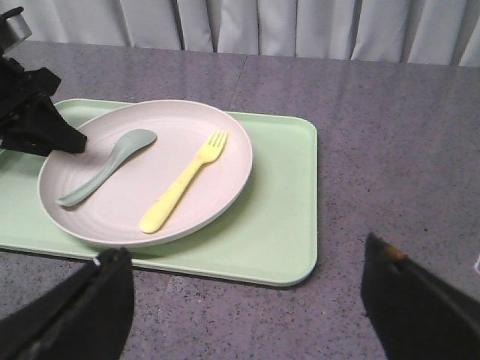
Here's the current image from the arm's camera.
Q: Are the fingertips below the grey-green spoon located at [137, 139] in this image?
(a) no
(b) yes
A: (b)
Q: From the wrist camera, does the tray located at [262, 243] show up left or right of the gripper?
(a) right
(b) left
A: (a)
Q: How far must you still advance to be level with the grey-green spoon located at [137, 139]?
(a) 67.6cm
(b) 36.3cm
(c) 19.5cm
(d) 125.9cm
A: (b)
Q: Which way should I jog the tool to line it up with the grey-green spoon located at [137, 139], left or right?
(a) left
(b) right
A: (a)
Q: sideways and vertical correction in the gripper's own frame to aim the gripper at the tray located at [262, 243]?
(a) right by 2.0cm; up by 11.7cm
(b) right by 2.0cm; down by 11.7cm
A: (b)
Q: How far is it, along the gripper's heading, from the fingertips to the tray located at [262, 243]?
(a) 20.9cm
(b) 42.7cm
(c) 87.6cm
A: (a)
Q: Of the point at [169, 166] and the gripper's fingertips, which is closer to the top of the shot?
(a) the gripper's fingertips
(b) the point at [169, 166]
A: (b)
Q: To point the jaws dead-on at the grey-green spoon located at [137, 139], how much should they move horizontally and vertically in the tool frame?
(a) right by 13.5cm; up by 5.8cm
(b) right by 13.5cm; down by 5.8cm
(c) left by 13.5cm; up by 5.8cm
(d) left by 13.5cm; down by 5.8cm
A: (d)
